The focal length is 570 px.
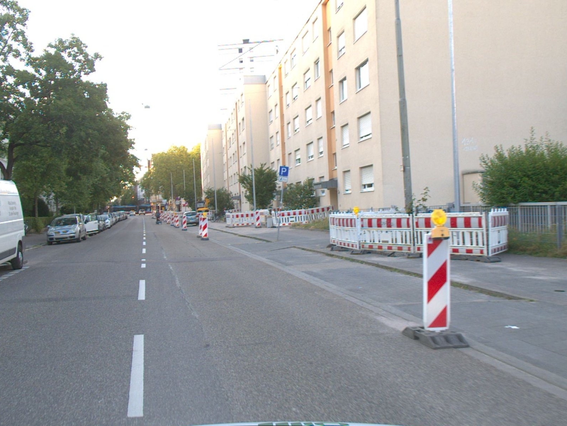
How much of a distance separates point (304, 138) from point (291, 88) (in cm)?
693

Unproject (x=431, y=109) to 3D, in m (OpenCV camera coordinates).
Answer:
(7.79, -5.21, 30.27)

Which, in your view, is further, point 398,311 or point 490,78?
point 490,78

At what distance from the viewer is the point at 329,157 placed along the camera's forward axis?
133 feet

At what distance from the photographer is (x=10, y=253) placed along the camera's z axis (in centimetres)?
1434

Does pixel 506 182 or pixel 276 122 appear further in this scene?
pixel 276 122

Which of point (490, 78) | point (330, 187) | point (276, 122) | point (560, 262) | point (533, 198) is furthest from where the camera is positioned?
point (276, 122)

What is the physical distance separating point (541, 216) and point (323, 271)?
7.41 m

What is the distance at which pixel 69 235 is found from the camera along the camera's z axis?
31.3 metres

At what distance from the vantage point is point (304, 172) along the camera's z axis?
48.5m

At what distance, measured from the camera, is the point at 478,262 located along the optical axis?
531 inches

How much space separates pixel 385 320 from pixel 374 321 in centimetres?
17

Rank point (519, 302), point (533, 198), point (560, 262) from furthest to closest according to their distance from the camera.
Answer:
1. point (533, 198)
2. point (560, 262)
3. point (519, 302)

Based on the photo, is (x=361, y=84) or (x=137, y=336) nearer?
(x=137, y=336)

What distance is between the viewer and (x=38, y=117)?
3239cm

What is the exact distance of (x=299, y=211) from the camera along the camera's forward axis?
1569 inches

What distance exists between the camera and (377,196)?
101ft

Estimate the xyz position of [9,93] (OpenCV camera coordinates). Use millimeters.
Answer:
(-15735, -6530, 32550)

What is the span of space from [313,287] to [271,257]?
7.20 meters

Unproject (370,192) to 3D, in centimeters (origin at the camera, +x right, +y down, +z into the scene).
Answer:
(485, -110, 3200)

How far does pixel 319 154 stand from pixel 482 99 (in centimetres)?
1504

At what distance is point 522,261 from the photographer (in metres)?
13.2

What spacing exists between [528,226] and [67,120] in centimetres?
2518
